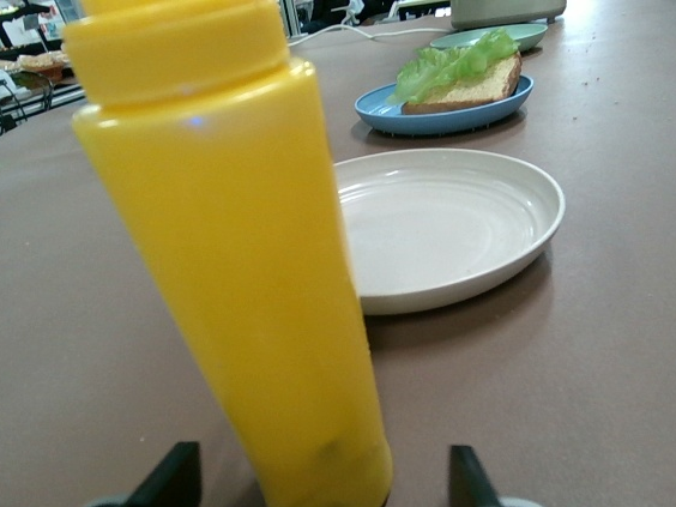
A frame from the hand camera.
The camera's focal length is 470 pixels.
Where is the yellow bottle at (242, 257) vertically relative to where my hand is pointing, in the wrist camera image, in m? Number only. Count up as positive.
0.07
